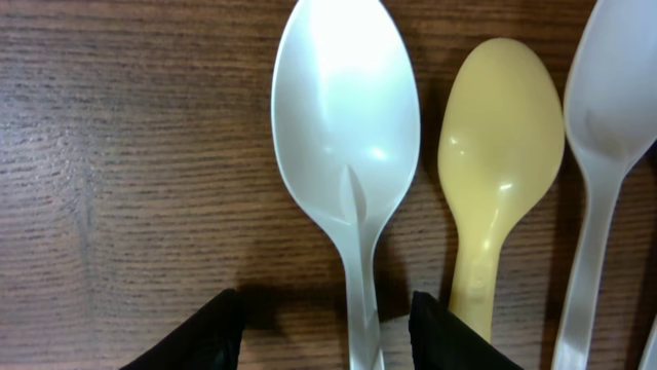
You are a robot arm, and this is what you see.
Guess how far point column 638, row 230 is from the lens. 10 cm
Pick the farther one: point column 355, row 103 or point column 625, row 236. point column 625, row 236
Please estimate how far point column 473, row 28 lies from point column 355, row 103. 4 cm
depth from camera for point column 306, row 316 10 cm
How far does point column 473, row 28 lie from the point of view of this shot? 9 cm
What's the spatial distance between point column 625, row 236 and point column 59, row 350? 18 cm
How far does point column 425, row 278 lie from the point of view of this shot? 10 cm
